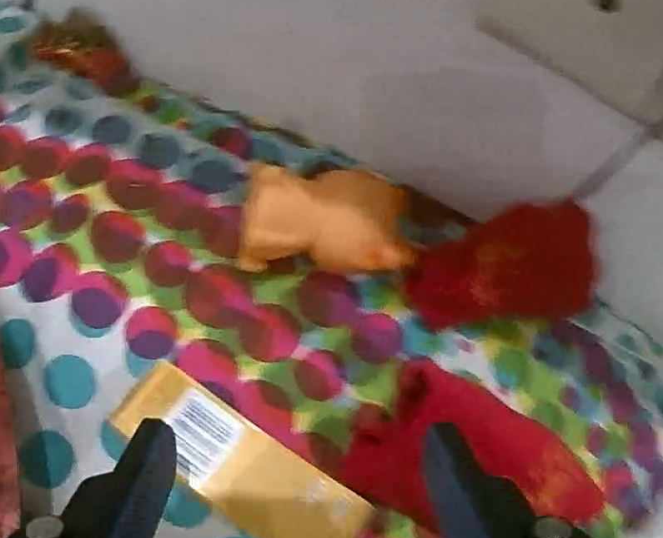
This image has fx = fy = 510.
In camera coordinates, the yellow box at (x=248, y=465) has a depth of fifteen centimetres.
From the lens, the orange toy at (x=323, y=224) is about twenty-three centimetres away.
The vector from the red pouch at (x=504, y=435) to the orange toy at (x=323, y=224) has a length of twelve centimetres.
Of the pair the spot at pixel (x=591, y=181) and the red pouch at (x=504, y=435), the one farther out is the spot at pixel (x=591, y=181).
